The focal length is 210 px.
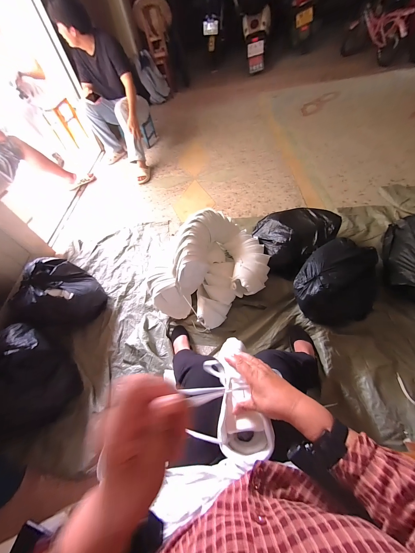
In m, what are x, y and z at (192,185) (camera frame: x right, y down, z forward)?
(-0.129, -0.778, 1.811)

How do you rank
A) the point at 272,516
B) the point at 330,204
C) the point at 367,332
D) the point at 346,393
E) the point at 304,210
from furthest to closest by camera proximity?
the point at 330,204, the point at 304,210, the point at 367,332, the point at 346,393, the point at 272,516

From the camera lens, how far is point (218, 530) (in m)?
0.25

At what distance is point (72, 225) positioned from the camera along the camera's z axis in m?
1.64

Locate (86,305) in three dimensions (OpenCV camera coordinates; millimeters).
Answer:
(-606, 147, 1060)

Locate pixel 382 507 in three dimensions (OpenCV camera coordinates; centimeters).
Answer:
(22.5, 29.8, 27.3)

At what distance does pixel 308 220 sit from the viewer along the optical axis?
1132mm

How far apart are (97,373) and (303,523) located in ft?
3.48

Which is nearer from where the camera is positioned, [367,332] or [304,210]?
[367,332]

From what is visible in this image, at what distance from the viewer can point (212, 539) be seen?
0.775 ft

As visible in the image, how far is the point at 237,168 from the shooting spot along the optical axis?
189.1 centimetres

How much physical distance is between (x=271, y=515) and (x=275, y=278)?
0.99 meters

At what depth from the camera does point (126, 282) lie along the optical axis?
4.176 ft

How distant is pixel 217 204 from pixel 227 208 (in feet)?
0.31

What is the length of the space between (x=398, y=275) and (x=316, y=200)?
2.657ft

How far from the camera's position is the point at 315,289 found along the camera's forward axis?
0.83 metres

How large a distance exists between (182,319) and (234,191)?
1.14 metres

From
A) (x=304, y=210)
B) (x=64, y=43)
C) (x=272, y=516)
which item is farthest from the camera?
(x=64, y=43)

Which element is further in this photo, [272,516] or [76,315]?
[76,315]

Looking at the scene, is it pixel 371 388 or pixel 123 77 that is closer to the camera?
pixel 371 388

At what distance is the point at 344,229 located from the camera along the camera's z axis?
1.30 metres

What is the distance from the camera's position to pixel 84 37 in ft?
5.36

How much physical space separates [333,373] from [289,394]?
0.58 m
